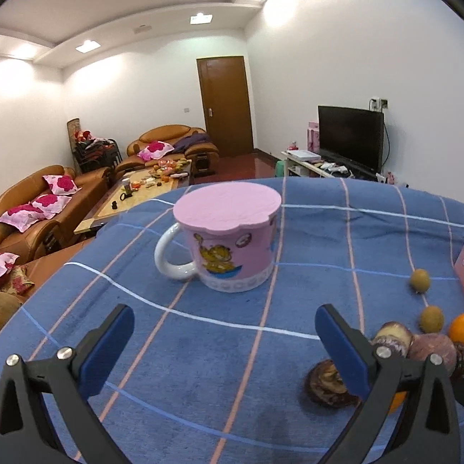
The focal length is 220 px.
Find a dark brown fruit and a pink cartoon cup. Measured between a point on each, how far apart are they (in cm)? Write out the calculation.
Dark brown fruit: pixel (324, 386), depth: about 10.7 cm
Pink cartoon cup: pixel (227, 221), depth: about 17.1 cm
Offset in the image plane: about 12.4 cm
Depth offset = 17.1 - 10.7 = 6.4 cm
Distance = sqrt(offset in the image plane^2 + depth offset^2) = sqrt(12.4^2 + 6.4^2) = 14.0 cm
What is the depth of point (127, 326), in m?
0.094
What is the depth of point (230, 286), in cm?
20.8
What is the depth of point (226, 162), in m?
3.682
